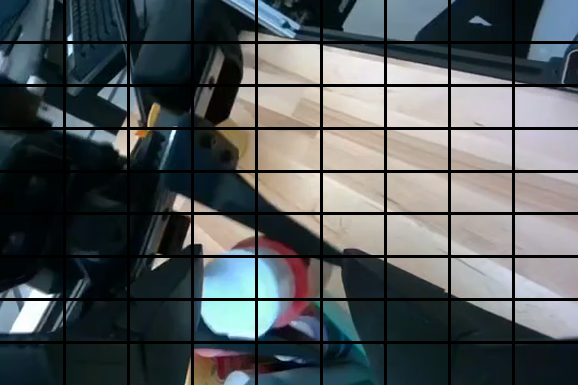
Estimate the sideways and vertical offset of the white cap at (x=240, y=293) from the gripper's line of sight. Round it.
left 1 cm, down 1 cm
